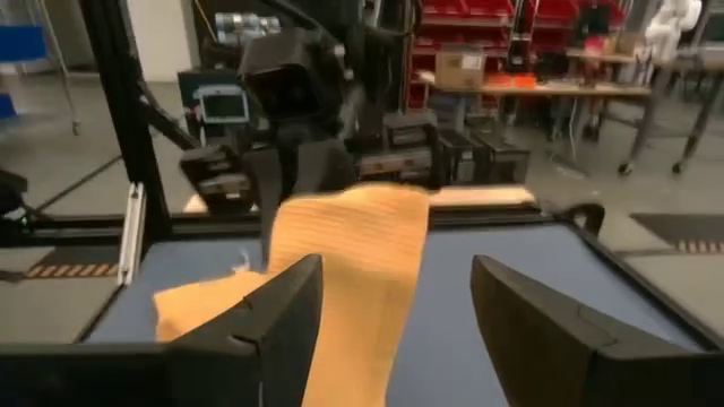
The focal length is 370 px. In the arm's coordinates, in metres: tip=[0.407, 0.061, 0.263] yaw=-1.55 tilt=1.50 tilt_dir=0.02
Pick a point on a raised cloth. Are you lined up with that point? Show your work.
Raised cloth: at (362, 244)
Going straight down, the gripper lands: below the image
Gap right in the image ≈ -0.013 m
Gap up in the image ≈ 0.066 m
Image right, in the arm's axes = (cos(yaw), sin(yaw)) = (cos(-1.55), sin(-1.55)) = (0.021, -1.000)
Image up, in the arm's axes = (-sin(yaw), cos(yaw)) = (1.000, 0.021)
Move = gap right * image right + gap up * image up = -0.013 * (0.021, -1.000) + 0.066 * (1.000, 0.021) = (0.066, 0.014) m
Goal = tip + move = (0.407, 0.061) + (0.066, 0.014) = (0.473, 0.075) m
Length of the move = sqrt(0.066^2 + 0.014^2) = 0.067 m
Lined up (within 0.02 m)? 0.067 >= 0.02, so no
